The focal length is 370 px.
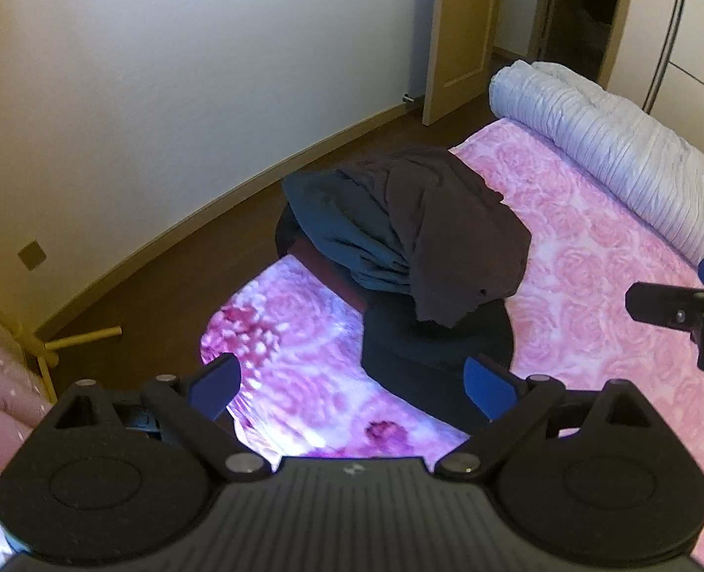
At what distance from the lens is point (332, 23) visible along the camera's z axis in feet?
3.69

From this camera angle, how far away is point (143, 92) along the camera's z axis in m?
0.86

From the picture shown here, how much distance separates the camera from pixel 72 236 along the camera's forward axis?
3.152ft

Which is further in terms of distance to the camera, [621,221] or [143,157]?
[143,157]

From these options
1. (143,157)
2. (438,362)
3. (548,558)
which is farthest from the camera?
(143,157)

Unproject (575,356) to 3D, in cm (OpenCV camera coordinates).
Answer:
(35.3, 11.3, 50.2)

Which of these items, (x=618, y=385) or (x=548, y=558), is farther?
(x=618, y=385)

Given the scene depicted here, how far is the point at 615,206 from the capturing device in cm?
68.8

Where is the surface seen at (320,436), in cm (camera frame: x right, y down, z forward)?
(-3.7, 17.4, 40.3)

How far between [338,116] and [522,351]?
1326 mm

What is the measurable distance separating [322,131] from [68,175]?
1.03 m

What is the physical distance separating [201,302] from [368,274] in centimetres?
91.2

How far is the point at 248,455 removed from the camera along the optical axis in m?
0.07

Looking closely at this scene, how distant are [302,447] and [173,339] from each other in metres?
0.88

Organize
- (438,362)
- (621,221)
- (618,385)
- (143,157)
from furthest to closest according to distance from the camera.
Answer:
(143,157) > (621,221) > (438,362) > (618,385)

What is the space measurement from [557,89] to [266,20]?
3.002 ft

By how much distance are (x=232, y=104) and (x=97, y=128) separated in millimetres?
470

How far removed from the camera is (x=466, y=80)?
1.68 meters

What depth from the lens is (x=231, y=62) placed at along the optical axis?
99.3 centimetres

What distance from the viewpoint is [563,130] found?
725 millimetres

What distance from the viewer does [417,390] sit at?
0.41 m

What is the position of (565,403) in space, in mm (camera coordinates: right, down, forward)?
(57, 32, 84)
